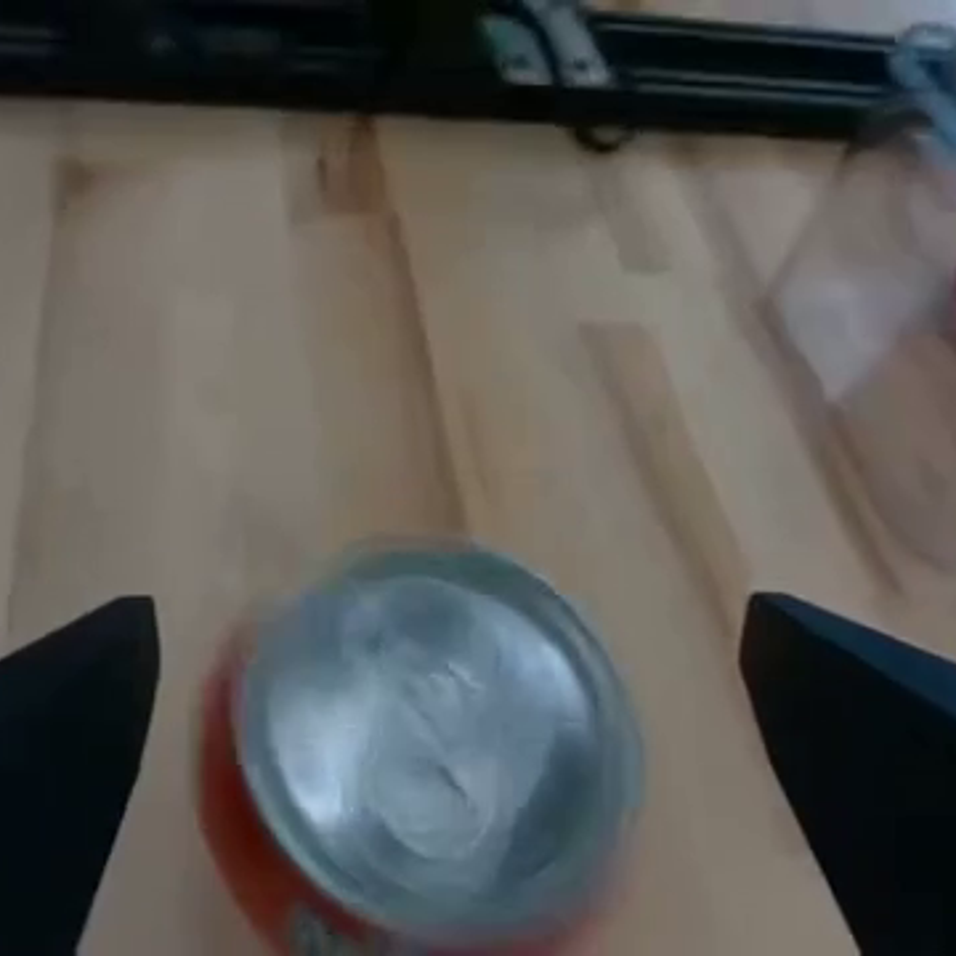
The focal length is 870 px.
Move the end effector until it points at the can at column 423, row 752 — how far in each direction, sideways and vertical? left: 0.001 metres, then down: 0.019 metres
